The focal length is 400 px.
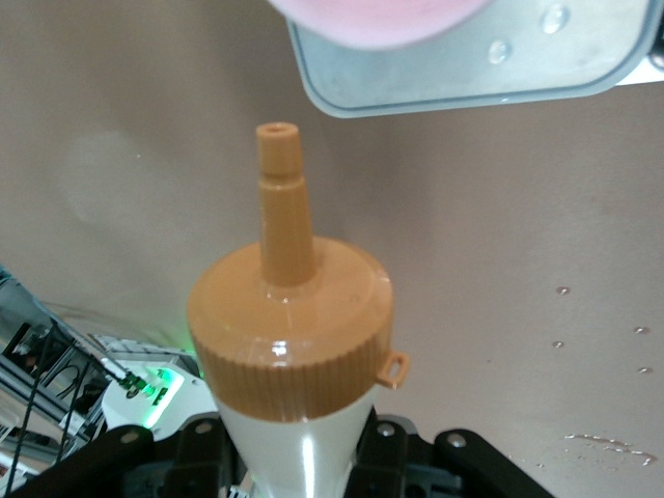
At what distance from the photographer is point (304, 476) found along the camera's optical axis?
108 mm

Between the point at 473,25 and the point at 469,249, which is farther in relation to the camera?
the point at 469,249

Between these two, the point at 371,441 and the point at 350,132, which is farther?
the point at 350,132

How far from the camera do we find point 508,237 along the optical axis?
27.8 cm

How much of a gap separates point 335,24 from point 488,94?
110 mm

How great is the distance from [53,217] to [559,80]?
0.462 metres

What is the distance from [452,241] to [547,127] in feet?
0.331

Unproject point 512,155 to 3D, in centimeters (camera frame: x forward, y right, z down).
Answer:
(23.8, 10.6, -5.7)

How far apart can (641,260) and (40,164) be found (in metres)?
0.487

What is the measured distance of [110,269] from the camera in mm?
456

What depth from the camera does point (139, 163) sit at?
326 millimetres

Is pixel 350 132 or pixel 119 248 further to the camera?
pixel 119 248

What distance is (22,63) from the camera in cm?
28.9

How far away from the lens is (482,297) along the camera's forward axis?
325 millimetres

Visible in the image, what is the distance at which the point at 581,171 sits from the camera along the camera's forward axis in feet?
0.763

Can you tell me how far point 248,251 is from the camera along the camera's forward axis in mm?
108

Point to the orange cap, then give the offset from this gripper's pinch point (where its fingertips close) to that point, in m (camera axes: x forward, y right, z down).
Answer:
(292, 332), offset (-0.079, 0.002, -0.042)

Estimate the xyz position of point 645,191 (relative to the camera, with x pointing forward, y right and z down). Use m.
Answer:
(0.231, 0.180, -0.034)
